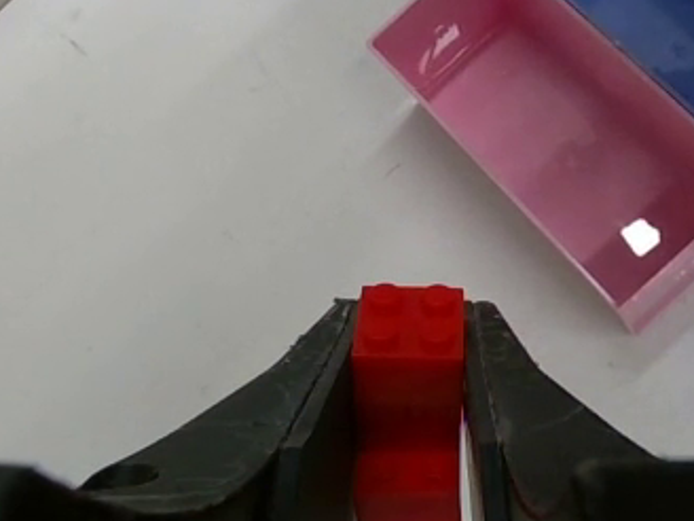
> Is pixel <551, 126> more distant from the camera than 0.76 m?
Nope.
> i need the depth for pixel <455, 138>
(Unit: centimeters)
Pixel <455, 138> sits 38.3 cm from the camera.
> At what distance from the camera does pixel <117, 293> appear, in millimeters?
From the lens, pixel <117, 293> is about 475 mm away.
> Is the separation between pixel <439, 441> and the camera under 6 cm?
Nope.
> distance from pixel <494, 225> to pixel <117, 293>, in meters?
Pixel <494, 225> and pixel <117, 293> sit about 0.214 m from each other.
